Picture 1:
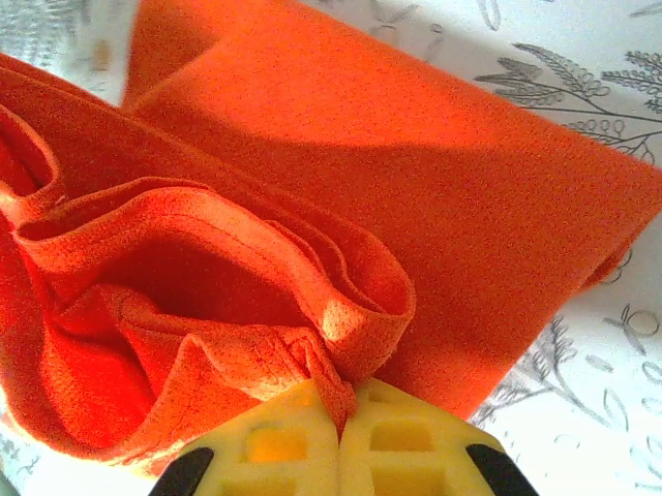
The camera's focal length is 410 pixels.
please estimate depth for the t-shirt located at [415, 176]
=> The camera is 12.5 centimetres from the t-shirt located at [415, 176].
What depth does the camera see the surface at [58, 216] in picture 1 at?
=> Maybe 10.1 centimetres.
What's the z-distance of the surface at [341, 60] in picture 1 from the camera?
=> Depth: 13.8 centimetres.
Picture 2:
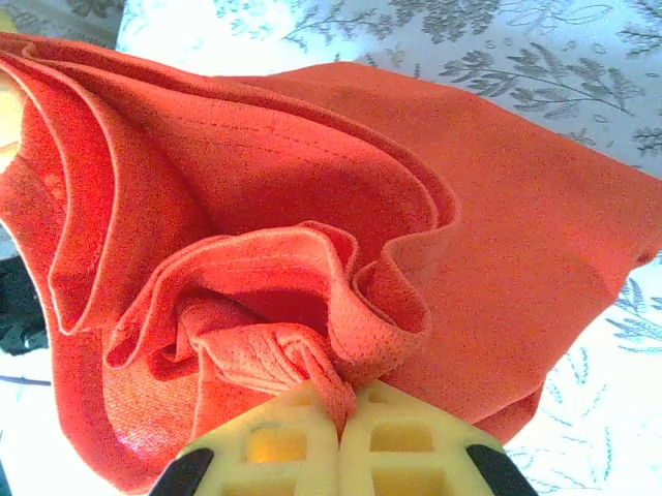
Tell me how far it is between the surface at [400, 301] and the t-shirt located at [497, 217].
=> About 14.4 centimetres, straight-line.
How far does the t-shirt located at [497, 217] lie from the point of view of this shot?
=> The camera is 21.0 centimetres from the t-shirt located at [497, 217].
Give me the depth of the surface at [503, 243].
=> Somewhere near 20.4 centimetres.
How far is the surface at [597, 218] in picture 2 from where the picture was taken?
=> The surface at [597, 218] in picture 2 sits about 19.2 centimetres away.
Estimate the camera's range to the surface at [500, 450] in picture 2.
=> The camera is 6.2 centimetres from the surface at [500, 450] in picture 2.
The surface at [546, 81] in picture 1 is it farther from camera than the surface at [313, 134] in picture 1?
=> no
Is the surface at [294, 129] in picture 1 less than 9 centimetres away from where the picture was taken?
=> no
